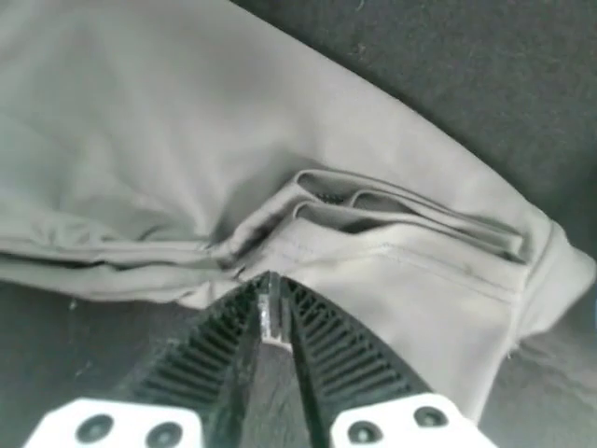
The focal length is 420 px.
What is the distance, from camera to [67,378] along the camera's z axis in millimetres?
223

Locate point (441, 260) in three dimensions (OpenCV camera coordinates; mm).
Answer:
(66, 19, 188)

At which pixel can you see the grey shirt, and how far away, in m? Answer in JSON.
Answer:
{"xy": [141, 141], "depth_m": 0.185}

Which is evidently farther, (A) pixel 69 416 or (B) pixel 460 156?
(B) pixel 460 156

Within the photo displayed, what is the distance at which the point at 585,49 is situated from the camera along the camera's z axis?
200 millimetres

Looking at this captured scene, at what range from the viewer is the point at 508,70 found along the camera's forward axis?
202 millimetres

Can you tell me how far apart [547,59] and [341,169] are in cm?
11.0

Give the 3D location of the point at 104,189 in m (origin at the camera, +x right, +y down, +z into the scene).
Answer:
(-0.073, -0.011, 0.164)

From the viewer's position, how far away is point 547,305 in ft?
0.705

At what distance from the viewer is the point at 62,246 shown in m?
0.161

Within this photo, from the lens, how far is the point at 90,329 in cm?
22.0

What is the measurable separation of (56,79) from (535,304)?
256 mm

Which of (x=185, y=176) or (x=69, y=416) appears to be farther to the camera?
(x=185, y=176)

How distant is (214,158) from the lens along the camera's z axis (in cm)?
20.4

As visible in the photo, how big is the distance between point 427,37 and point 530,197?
0.306 feet

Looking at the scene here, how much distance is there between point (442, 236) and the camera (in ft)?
0.659

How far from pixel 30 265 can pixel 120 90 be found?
8.8 centimetres
